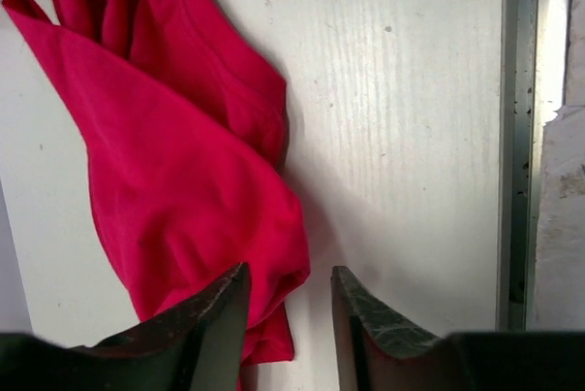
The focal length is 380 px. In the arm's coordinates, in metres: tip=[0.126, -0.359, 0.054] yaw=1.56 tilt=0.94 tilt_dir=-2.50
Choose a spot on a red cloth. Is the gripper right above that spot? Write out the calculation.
Red cloth: at (175, 105)
Where the gripper would land: (346, 253)
Gap right in the image ≈ -0.092 m
Gap up in the image ≈ 0.072 m
Image right, in the arm's axes = (cos(yaw), sin(yaw)) = (cos(1.56), sin(1.56)) = (0.011, 1.000)
Image up, in the arm's axes = (-sin(yaw), cos(yaw)) = (-1.000, 0.011)
Move = gap right × image right + gap up × image up = -0.092 × (0.011, 1.000) + 0.072 × (-1.000, 0.011) = (-0.073, -0.091) m
Goal = tip + move = (0.126, -0.359) + (-0.073, -0.091) = (0.053, -0.450) m
Distance to move = √((-0.073)² + (-0.091)²) = 0.117 m
Lined up (within 0.02 m)? 0.117 ≥ 0.02, so no
